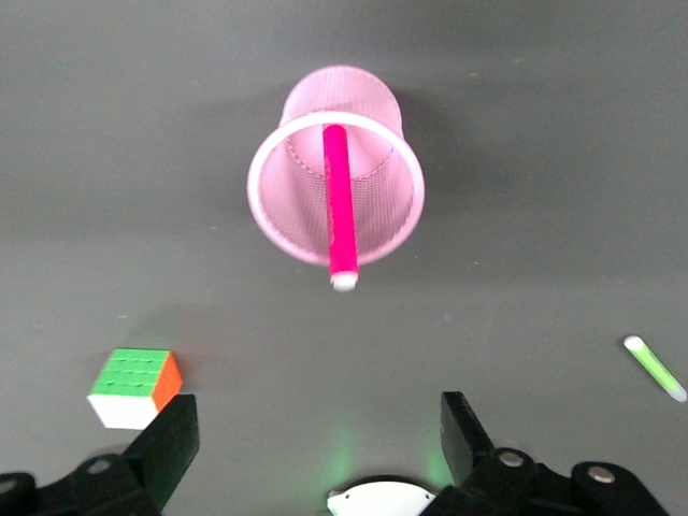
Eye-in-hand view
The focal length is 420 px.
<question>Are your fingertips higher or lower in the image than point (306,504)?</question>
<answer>higher</answer>
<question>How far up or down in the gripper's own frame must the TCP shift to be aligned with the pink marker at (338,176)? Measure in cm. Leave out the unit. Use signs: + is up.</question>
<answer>10.4</answer>
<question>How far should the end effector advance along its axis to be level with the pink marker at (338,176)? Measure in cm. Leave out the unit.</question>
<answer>7.8</answer>
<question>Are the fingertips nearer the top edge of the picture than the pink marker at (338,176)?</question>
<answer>no</answer>
